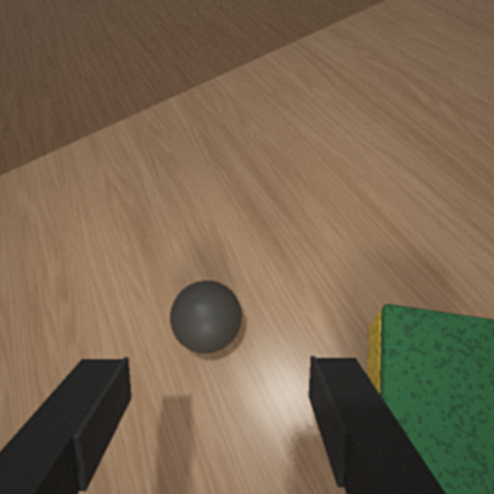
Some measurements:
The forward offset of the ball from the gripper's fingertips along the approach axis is 57 mm.
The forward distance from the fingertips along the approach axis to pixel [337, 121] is 197 mm.
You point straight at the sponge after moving 101 mm to the right and 24 mm down.
